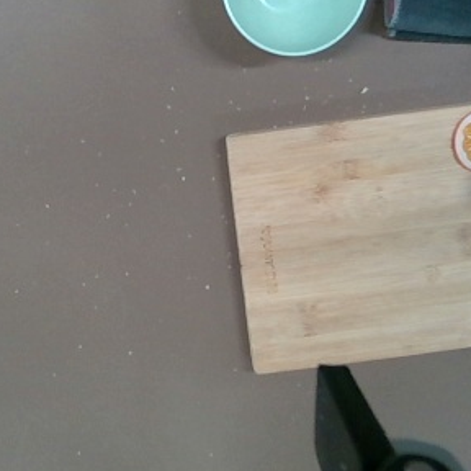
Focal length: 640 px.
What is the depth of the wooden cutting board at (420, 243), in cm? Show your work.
Physical span ≈ 23.5 cm
Edge pixels: (404, 114), (435, 351)
Span in the image = √((435 - 404)² + (351 - 114)²) = 239 px
Distance from the camera = focal length · physical span / span in the image = 640 · 23.5 / 239 = 62.9 cm
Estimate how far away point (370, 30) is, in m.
0.569
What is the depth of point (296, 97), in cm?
58.1
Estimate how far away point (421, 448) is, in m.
0.645
